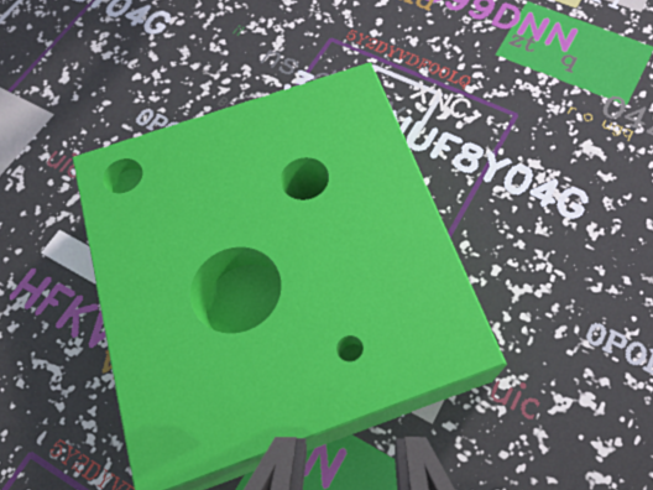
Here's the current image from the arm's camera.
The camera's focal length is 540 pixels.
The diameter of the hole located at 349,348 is 6 mm.
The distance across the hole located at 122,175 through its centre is 11 mm.
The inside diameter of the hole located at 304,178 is 13 mm.
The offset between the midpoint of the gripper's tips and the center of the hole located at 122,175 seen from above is 96 mm.
